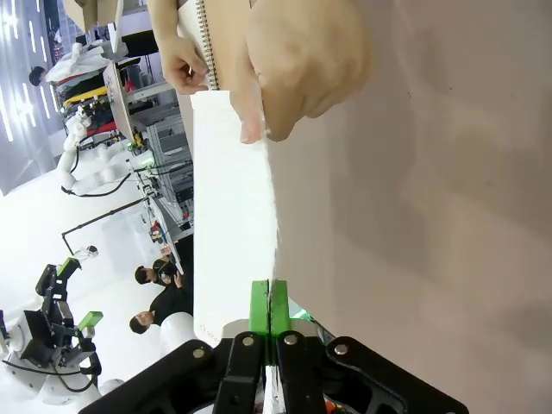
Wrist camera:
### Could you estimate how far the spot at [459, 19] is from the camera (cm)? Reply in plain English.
The distance from the camera to the spot at [459, 19] is 14.7cm.

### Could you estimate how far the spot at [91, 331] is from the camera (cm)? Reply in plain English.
The distance from the camera to the spot at [91, 331] is 33.9cm.

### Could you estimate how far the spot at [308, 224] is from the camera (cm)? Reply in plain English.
The distance from the camera to the spot at [308, 224] is 41.1cm.

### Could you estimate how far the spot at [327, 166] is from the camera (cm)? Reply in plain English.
The distance from the camera to the spot at [327, 166] is 33.0cm.

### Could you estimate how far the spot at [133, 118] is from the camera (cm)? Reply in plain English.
The distance from the camera to the spot at [133, 118] is 223.1cm.

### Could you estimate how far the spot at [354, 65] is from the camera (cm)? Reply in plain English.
The distance from the camera to the spot at [354, 65] is 16.8cm.

